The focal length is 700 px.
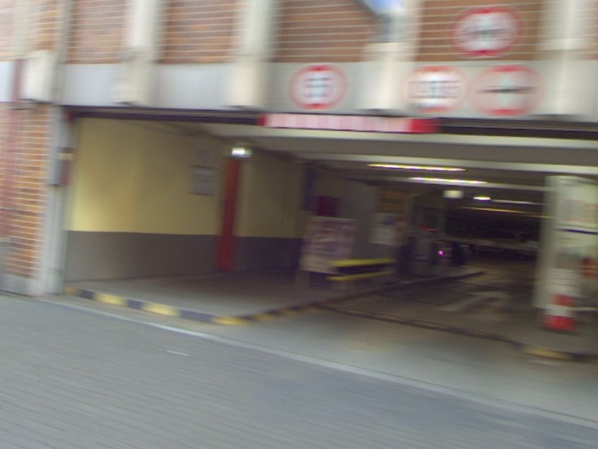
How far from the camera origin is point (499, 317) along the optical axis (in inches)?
452

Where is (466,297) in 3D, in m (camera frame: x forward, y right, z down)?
(14.14, 3.16, 1.37)

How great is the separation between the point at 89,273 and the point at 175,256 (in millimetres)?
2084

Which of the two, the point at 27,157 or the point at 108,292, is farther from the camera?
the point at 108,292

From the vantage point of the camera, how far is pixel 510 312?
1228cm

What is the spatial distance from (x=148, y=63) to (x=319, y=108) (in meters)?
1.93

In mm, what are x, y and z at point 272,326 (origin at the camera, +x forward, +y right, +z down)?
(7803, -314, 1099)

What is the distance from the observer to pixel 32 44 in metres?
7.66

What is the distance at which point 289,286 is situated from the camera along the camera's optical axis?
1145cm

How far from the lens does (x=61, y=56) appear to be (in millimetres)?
7606

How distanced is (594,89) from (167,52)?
3948mm

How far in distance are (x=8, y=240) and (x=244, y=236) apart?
5753mm

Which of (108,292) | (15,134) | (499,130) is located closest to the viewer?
(499,130)

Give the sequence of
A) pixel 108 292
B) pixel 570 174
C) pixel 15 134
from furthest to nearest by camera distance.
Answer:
pixel 570 174 → pixel 108 292 → pixel 15 134

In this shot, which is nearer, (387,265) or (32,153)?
(32,153)

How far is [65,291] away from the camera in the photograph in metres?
8.05

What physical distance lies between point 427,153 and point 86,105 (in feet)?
15.9

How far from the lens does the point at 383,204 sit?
17.8 meters

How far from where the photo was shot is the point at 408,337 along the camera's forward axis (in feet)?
27.3

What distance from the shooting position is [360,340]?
299 inches

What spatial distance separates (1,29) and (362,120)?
15.1 ft

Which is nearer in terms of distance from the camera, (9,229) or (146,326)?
(146,326)

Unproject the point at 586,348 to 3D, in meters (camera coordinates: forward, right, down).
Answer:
(8.45, 3.18, 1.35)
